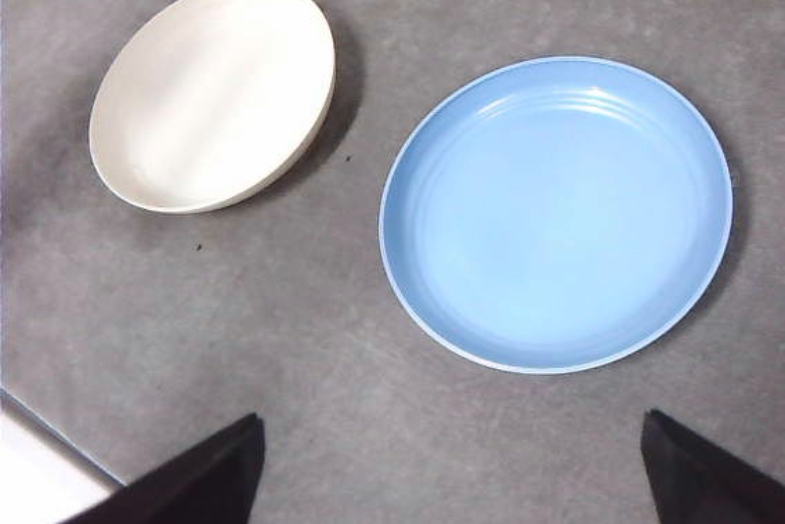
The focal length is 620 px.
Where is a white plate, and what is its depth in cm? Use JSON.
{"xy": [213, 98], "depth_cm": 48.2}
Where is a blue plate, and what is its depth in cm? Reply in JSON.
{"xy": [554, 221], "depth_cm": 37.6}
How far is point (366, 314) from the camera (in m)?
0.389
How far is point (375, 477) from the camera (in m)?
0.352
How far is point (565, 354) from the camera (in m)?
0.340
